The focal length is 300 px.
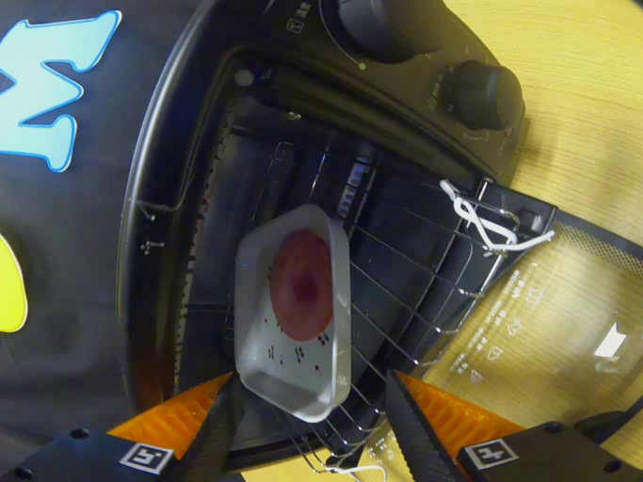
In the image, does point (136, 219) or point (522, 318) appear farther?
point (522, 318)

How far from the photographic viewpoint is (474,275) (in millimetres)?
144

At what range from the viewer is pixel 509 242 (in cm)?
11.2

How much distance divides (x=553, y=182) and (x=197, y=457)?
0.735 feet

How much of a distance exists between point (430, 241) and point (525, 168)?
86 mm

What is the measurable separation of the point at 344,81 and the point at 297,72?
1.4 cm

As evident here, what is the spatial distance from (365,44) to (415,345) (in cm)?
17.6

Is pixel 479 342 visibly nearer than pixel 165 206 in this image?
No

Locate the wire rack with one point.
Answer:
(393, 286)

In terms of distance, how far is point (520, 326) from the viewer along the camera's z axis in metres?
0.143

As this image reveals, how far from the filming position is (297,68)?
6.9 cm

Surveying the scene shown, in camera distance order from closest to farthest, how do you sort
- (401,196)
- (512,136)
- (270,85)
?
(270,85) → (512,136) → (401,196)

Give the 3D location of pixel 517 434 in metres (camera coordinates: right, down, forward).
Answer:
(0.063, 0.069, 0.060)

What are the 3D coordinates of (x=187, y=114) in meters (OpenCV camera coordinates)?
(-0.033, -0.037, 0.065)

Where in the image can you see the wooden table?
(630, 117)

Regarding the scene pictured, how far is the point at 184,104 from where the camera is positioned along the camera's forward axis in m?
0.063

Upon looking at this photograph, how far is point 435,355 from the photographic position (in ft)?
0.539

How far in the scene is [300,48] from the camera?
6.4 cm

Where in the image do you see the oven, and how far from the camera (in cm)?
(271, 98), 7.5 cm

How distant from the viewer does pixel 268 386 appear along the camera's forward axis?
7.73 inches
